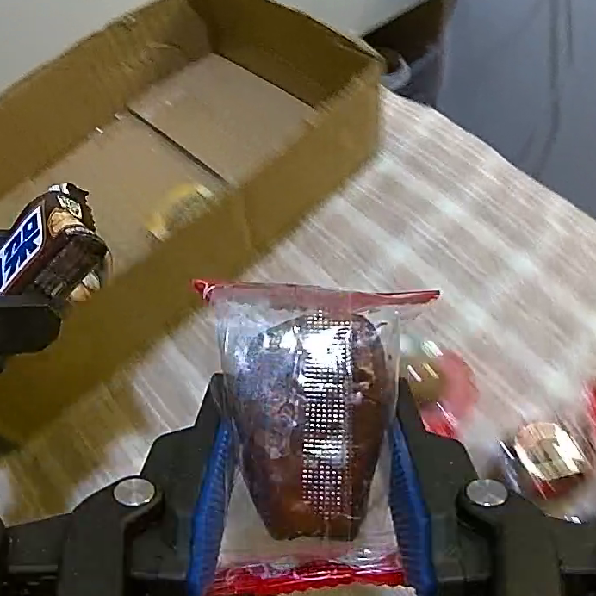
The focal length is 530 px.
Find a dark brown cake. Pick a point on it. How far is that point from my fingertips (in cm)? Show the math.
Where the fingertips would meet: at (306, 404), depth ≈ 12.9 cm
Dark brown cake: at (314, 388), depth ≈ 9.3 cm
Ahead = object depth − fingertip depth = 9.3 − 12.9 = -3.6 cm
Right of the fingertips ≈ 0.1 cm
Down from the fingertips ≈ -1.3 cm
Distance = √(ahead² + right² + down²) = √((-3.6)² + 0.1² + (-1.3)²) = 3.8 cm
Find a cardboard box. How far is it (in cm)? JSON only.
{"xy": [219, 89], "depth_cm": 33.8}
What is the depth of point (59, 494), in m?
0.203
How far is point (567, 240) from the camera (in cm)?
25.2
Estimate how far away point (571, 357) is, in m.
0.218
